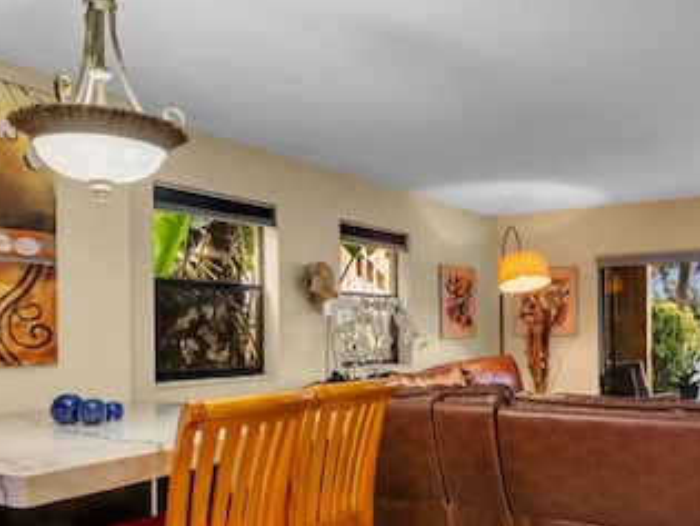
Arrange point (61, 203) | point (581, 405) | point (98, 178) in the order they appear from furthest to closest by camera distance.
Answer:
1. point (61, 203)
2. point (581, 405)
3. point (98, 178)

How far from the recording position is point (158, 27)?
2.96 metres

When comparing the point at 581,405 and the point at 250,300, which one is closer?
the point at 581,405

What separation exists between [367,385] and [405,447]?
0.90 m

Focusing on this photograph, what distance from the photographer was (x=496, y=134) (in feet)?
14.2

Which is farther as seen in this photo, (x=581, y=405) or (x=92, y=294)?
(x=92, y=294)

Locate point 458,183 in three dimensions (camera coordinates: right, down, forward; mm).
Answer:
(885, -622, 5697)

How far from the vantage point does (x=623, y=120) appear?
398cm

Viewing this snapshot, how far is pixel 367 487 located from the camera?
2526 millimetres

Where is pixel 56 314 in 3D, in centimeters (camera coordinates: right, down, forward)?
(-132, 25, 339)

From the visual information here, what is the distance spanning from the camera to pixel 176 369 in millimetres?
4157

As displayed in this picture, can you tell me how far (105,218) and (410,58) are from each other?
1660 mm

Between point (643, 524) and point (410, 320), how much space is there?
3359 millimetres

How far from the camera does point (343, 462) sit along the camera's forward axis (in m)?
2.41

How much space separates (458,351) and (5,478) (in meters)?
5.17

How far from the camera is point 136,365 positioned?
3821 mm

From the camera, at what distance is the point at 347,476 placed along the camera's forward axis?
244 centimetres

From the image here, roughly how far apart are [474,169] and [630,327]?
2.65 m

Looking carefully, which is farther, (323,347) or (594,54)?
(323,347)

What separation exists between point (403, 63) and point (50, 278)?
6.08ft

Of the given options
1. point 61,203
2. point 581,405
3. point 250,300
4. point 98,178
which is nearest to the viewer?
point 98,178

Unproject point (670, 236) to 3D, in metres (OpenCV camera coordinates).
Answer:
(2.87, -0.23, 6.14)

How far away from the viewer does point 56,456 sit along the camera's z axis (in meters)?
1.94
